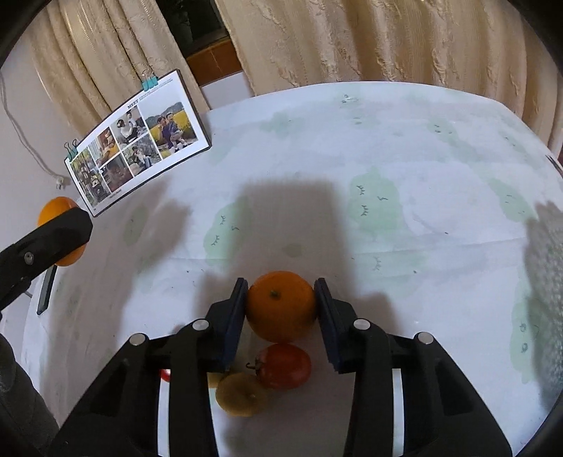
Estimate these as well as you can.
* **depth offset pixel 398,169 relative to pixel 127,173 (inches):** -5.0
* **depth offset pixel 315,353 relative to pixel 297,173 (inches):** -3.8
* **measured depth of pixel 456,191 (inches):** 5.3
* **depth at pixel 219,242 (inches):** 7.0
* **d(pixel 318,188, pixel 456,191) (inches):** 5.0
